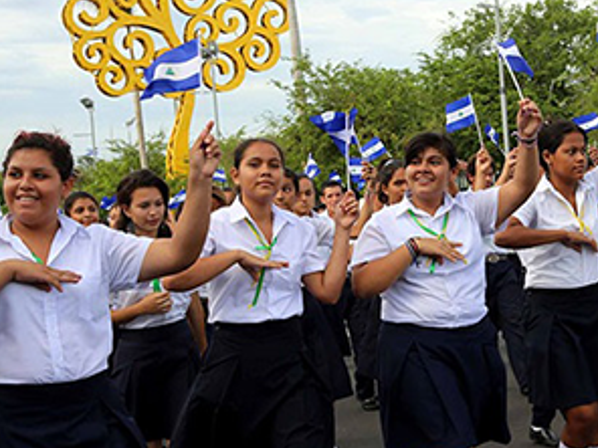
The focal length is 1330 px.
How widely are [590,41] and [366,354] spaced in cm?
3667

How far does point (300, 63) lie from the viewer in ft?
103

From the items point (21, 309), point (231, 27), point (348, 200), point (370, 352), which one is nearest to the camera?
point (21, 309)

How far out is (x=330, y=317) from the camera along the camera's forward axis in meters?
9.38

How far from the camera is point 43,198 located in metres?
4.01

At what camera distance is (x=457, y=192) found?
17.5 ft

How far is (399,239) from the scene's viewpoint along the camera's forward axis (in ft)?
16.5

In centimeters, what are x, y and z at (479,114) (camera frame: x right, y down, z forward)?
(502, -306, 3661)

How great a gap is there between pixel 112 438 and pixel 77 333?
363mm

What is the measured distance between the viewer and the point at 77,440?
13.1ft

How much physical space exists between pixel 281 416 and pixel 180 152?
257cm

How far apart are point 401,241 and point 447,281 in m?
0.24

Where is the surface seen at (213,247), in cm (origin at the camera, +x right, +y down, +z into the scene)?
(-35, 9, 546)

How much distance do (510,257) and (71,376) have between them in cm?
552

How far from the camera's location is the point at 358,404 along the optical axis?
9948 mm

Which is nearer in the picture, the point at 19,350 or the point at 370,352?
the point at 19,350

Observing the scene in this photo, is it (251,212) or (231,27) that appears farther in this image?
(231,27)

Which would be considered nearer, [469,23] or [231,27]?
[231,27]

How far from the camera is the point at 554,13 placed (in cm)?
4527

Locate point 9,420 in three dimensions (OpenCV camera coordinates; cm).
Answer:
(-84, 57, 395)

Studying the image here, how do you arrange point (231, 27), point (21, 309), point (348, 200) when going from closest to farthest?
1. point (21, 309)
2. point (348, 200)
3. point (231, 27)

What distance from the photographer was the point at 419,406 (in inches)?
192

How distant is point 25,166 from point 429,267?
5.40 ft
